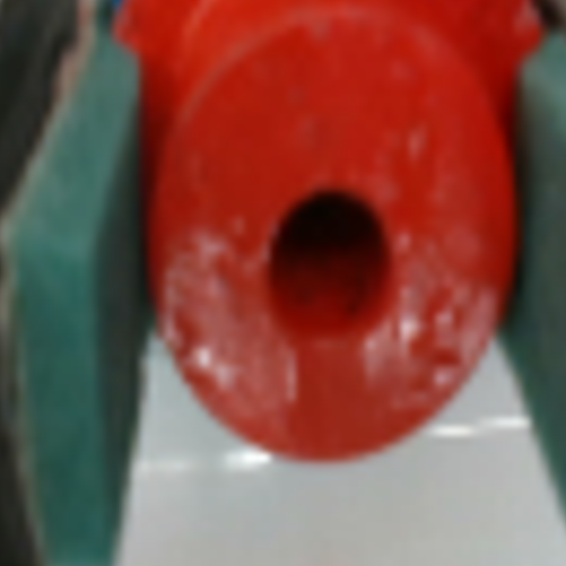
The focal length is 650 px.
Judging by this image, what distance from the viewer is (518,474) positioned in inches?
12.47

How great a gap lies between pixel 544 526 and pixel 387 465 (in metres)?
0.101

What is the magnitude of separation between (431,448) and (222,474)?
103 millimetres

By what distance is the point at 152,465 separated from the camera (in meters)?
0.310

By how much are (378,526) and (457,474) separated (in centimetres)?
4.8

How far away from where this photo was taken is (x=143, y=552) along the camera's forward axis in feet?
1.065

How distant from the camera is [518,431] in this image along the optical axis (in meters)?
0.311

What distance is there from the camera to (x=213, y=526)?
32.0cm

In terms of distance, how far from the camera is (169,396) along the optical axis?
0.300 m

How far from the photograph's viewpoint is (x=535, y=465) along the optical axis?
315 mm

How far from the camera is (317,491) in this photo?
12.39 inches

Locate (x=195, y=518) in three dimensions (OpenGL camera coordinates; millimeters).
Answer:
(-44, -120, -319)

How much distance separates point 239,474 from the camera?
0.312 m

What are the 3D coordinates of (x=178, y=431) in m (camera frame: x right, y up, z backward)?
(-0.050, -0.071, -0.305)

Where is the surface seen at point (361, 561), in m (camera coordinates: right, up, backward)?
(0.042, -0.147, -0.327)

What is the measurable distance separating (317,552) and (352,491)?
0.042m
